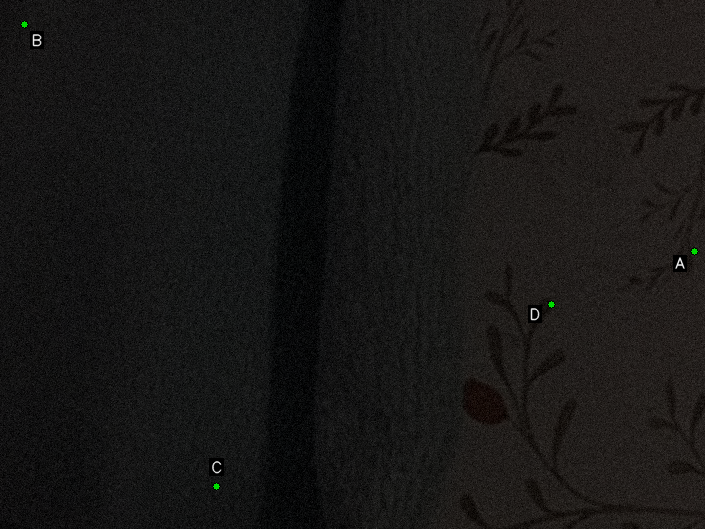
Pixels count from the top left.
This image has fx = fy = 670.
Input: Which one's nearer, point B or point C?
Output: point C
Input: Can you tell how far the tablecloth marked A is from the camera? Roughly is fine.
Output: 137mm
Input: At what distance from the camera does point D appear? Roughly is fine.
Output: 137mm
